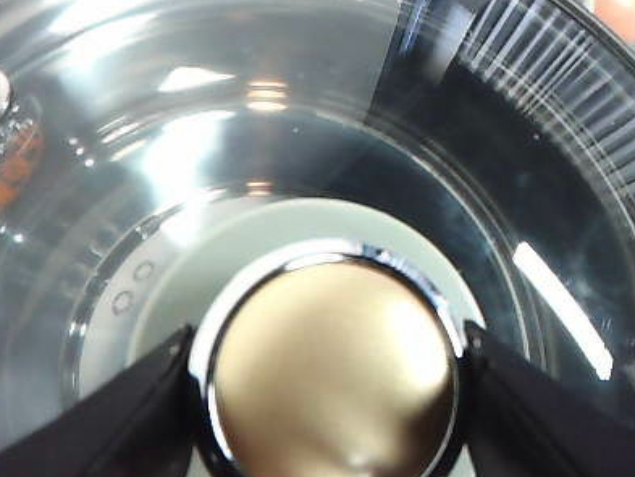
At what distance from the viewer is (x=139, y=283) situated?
19.9 centimetres

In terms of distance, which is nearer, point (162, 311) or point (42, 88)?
point (162, 311)

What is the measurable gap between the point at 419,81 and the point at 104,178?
0.094m

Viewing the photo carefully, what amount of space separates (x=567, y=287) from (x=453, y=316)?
0.375 ft

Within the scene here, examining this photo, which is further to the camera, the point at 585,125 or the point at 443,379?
the point at 585,125

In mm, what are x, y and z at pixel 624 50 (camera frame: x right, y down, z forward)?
(81, -49, 190)

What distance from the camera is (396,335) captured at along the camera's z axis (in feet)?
0.367

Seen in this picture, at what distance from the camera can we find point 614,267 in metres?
0.206

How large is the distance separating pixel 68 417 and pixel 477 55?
6.02 inches

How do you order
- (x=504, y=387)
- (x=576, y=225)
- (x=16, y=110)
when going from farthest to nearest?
(x=576, y=225), (x=16, y=110), (x=504, y=387)

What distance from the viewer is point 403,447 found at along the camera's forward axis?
4.31 inches

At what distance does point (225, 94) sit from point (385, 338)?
11.9cm

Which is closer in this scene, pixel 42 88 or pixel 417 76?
pixel 42 88

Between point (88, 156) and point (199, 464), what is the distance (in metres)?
0.101

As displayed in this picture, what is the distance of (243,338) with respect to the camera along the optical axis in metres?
0.111

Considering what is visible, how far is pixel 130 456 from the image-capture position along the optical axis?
0.326 feet

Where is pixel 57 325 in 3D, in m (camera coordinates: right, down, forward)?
(-0.070, 0.023, 0.200)

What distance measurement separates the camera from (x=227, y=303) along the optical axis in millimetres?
113

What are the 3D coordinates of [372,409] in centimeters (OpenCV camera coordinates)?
(0.8, 2.5, 11.0)

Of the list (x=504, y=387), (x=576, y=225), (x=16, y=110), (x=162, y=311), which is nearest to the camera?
(x=504, y=387)

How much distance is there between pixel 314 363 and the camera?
0.362 feet

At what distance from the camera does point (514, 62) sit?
20.4 cm

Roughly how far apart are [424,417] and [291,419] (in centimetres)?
2.0
